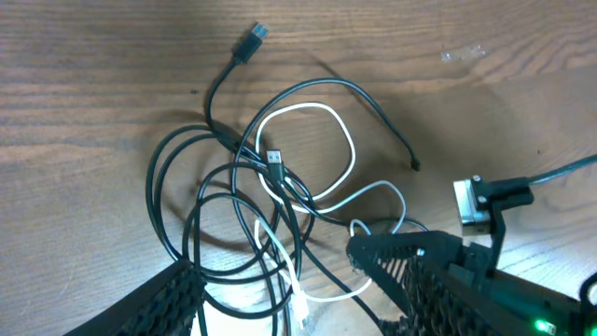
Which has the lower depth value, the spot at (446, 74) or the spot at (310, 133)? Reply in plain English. The spot at (310, 133) is nearer.
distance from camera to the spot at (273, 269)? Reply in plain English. 29 cm, roughly.
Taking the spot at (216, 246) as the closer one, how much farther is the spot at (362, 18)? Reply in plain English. Depth difference is 7 cm.
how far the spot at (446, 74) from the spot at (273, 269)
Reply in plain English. Just about 32 cm.
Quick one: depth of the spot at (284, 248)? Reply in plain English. Depth: 29 cm.
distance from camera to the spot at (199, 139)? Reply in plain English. It's roughly 27 cm from the lens.
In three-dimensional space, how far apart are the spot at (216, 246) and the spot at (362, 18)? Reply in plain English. Looks like 29 cm.
